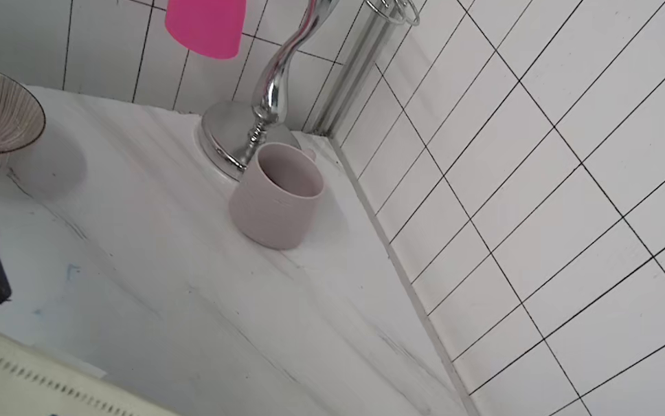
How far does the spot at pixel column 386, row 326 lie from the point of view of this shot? about 0.620 meters
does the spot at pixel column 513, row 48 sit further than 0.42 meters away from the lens yes
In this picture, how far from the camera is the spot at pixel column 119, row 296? about 0.488 meters
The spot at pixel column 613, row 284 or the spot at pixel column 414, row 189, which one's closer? the spot at pixel column 613, row 284
